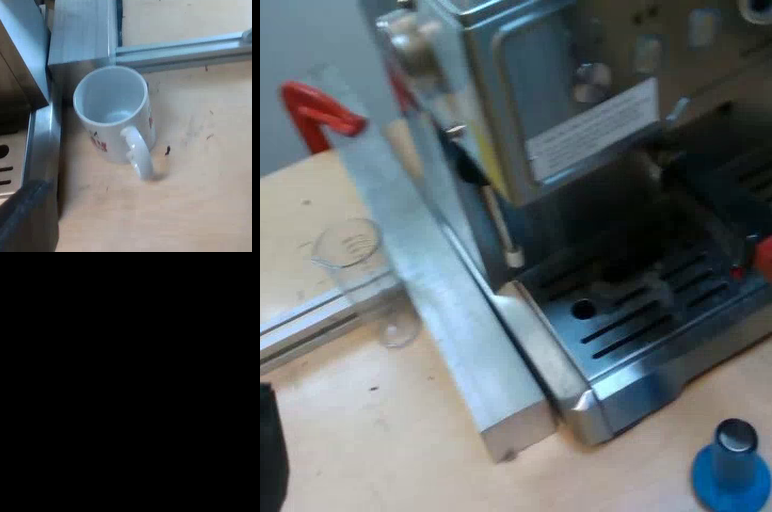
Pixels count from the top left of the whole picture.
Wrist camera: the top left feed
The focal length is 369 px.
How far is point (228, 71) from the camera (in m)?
0.513
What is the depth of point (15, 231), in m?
0.081
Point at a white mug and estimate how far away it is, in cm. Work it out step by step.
Pixel: (113, 113)
Endpoints: (105, 67), (122, 163)
Size in pixels = √((122 − 105)² + (163 − 67)²) = 97 px
True size ≈ 11.6 cm
Depth = focal length × true size / size in pixels = 369 × 11.6 / 97 = 44.1 cm
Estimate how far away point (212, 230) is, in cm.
39.3
